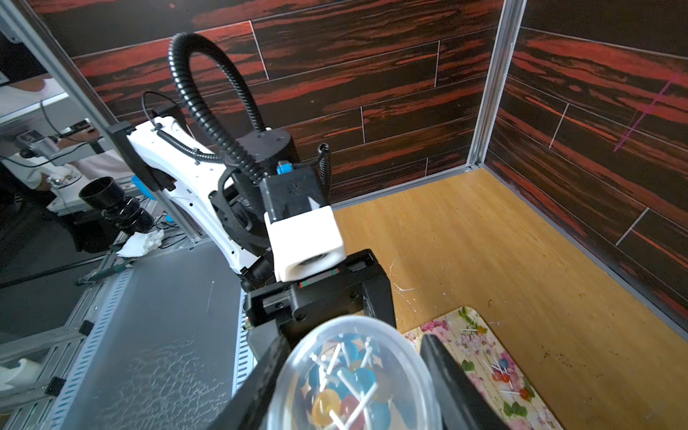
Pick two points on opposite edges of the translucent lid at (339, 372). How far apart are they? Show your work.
Actual span ≈ 4.7 cm
Opposite edges: (280, 372), (428, 372)
Span in the image = 428 - 280 = 148 px
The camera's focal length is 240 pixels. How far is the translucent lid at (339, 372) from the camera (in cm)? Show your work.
Distance = focal length · actual span / span in the image = 240 · 4.7 / 148 = 7.6 cm
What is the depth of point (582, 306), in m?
0.491
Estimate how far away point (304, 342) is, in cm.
8.8
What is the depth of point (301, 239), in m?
0.113
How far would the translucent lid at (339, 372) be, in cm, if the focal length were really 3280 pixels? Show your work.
Distance = focal length · actual span / span in the image = 3280 · 4.7 / 148 = 104.2 cm
